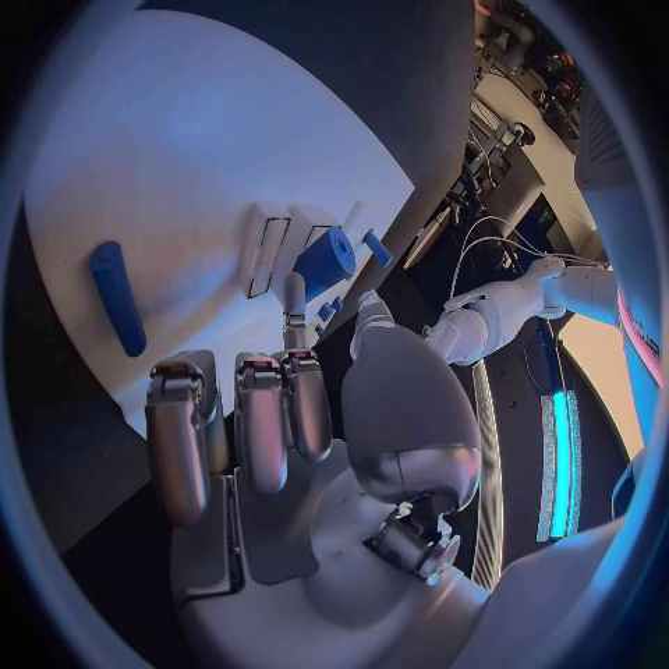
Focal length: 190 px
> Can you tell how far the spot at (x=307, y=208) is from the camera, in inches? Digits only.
4.8
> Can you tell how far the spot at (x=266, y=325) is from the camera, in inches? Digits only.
8.0
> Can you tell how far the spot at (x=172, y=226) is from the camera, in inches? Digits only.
2.4
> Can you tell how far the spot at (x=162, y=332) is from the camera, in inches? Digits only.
3.6
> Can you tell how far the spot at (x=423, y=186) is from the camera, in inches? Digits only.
11.1
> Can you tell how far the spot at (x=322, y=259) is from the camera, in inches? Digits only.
4.5
